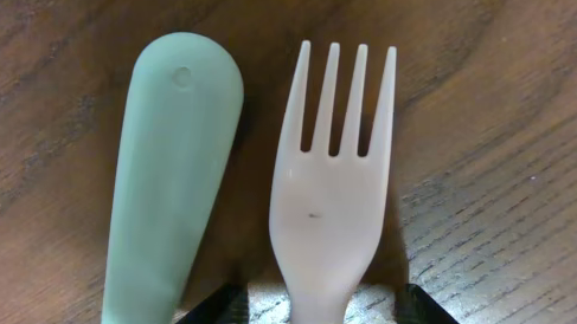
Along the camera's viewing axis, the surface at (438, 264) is 9.2 centimeters out.
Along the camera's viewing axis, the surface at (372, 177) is 8.5 centimeters out.
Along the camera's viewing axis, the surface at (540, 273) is 9.2 centimeters out.
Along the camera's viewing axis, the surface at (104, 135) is 8.9 centimeters out.
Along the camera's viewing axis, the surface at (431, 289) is 9.4 centimeters out.
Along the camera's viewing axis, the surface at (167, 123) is 8.2 centimeters out.
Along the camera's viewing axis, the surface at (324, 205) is 8.5 centimeters out.
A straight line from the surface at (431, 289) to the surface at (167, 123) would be 7.4 centimeters long.
